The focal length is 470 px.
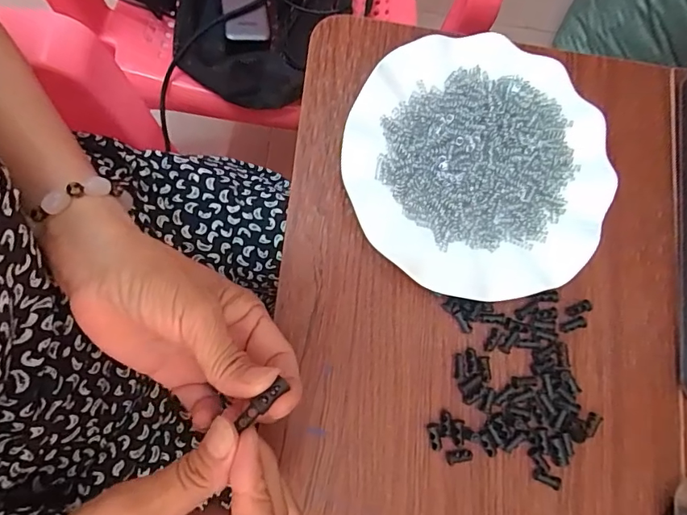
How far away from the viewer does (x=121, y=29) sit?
557 mm

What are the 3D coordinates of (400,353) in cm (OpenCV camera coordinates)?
(3.9, 6.6, 32.5)

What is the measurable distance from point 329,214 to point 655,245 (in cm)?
25.0

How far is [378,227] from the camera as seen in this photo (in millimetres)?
318

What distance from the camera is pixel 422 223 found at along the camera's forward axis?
13.02 inches

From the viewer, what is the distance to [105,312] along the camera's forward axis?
0.789ft

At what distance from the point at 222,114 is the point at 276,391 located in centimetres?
44.7

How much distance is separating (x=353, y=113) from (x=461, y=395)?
0.675 ft

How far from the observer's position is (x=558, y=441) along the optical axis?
31.8 cm

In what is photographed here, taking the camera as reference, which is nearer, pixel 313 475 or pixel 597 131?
pixel 313 475

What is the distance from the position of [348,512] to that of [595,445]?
0.564 feet

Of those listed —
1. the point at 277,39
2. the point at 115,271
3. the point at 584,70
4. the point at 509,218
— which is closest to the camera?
the point at 115,271

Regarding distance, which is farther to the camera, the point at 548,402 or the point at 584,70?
the point at 584,70

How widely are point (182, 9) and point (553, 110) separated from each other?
19.29 inches

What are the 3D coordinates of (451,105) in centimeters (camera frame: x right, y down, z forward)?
(7.8, -11.0, 34.4)

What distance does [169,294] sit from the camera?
22.6 cm

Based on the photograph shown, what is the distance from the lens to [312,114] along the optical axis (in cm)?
34.8

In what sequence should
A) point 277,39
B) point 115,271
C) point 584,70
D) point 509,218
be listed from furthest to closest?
point 277,39, point 584,70, point 509,218, point 115,271

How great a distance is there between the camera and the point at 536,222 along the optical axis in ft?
1.101

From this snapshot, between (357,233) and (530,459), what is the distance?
0.191 meters

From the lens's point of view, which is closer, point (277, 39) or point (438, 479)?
point (438, 479)

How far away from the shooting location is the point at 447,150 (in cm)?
33.4

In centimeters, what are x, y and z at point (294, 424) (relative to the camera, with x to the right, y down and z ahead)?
(-3.2, 10.9, 30.9)
